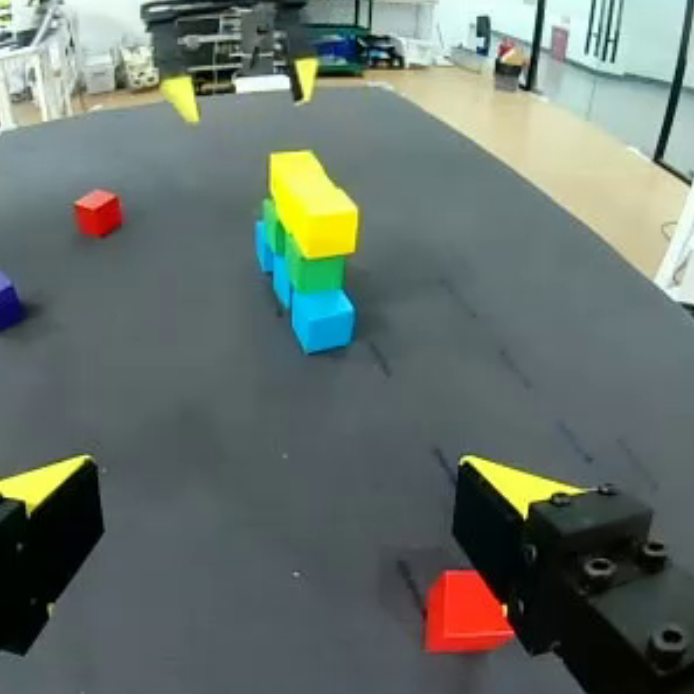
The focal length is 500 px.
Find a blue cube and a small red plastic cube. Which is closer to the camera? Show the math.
Blue cube: at (318, 314), depth ~ 29.6 cm
Small red plastic cube: at (463, 613), depth ~ 15.3 cm
Compare the depths: 15.3 < 29.6
Answer: small red plastic cube
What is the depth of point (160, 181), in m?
0.50
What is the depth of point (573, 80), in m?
3.51
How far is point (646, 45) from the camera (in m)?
2.67
